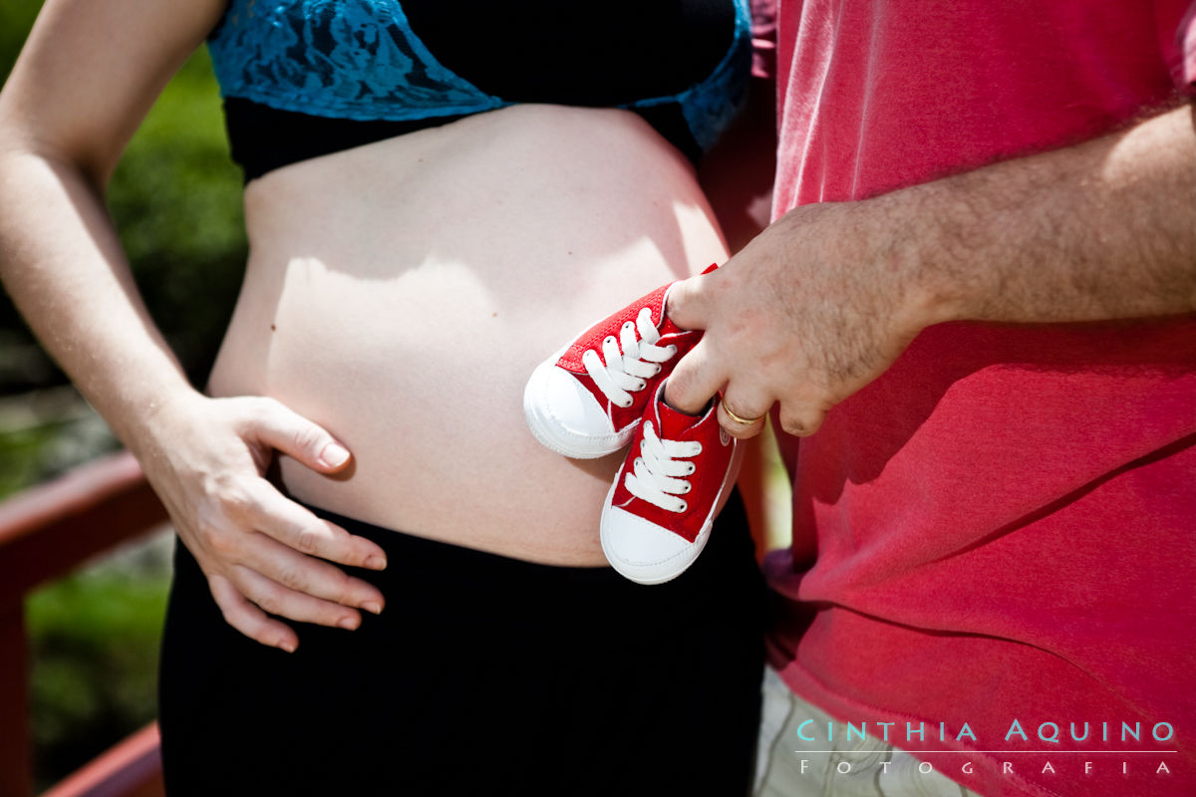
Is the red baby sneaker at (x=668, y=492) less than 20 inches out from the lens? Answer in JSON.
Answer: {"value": true}
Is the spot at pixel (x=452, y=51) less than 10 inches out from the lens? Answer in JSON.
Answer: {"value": false}
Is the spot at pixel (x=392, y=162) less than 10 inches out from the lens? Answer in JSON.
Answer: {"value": false}
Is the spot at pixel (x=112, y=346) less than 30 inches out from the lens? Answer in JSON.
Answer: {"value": true}
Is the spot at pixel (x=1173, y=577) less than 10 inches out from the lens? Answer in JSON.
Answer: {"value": false}
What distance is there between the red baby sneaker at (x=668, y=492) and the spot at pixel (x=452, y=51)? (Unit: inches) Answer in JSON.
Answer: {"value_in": 9}
